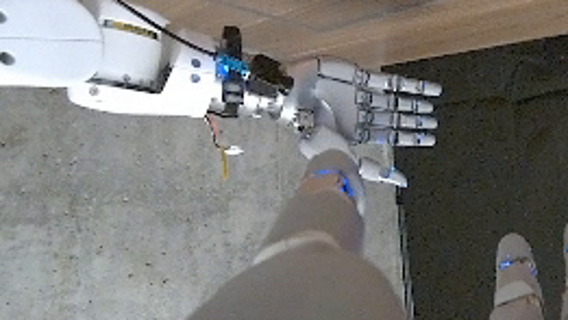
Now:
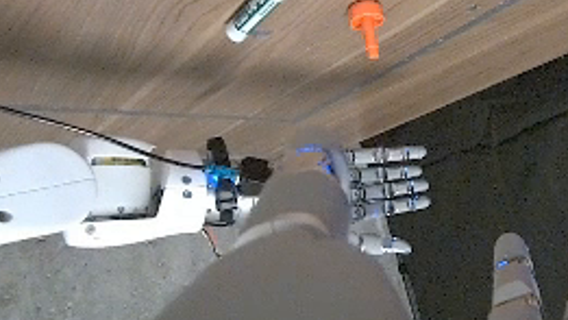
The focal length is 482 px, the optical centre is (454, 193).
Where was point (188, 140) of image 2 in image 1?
[209, 25]
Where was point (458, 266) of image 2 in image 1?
[452, 211]
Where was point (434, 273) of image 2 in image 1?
[428, 211]
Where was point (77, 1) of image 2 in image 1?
out of view
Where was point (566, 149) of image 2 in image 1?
out of view
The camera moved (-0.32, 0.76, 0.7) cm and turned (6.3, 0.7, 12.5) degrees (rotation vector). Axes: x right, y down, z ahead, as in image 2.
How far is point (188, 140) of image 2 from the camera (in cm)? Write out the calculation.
In image 1: (209, 25)
Lens distortion: small, but non-square pixels can throw off triangulation
Depth by eye ≈ 73.3 cm
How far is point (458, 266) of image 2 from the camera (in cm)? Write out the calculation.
In image 1: (452, 211)
Lens distortion: small, but non-square pixels can throw off triangulation
Depth by eye ≈ 107.0 cm
